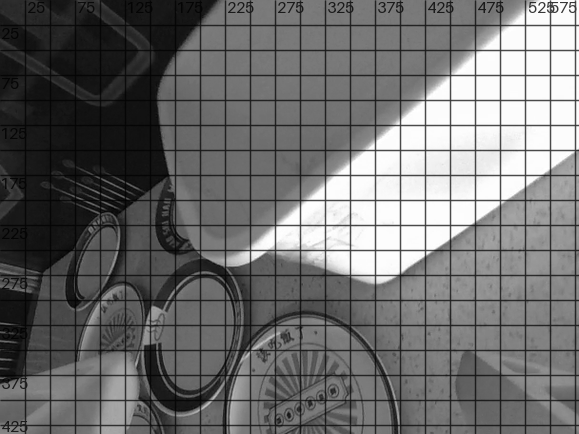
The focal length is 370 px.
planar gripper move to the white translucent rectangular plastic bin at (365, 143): 3.0 centimetres right and 3.6 centimetres up
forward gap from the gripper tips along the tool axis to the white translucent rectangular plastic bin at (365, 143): 9.0 centimetres
